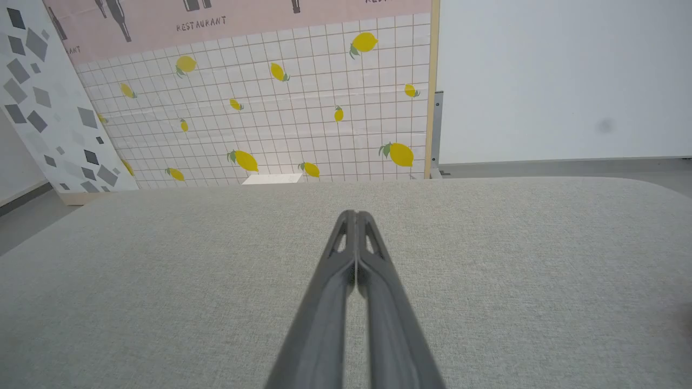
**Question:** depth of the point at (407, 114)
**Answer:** 77.1 cm or so.

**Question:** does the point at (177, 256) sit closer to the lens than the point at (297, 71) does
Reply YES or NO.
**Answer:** YES

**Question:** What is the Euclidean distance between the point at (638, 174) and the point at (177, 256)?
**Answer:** roughly 130.0 cm

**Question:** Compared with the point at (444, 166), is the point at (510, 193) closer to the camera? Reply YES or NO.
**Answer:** YES

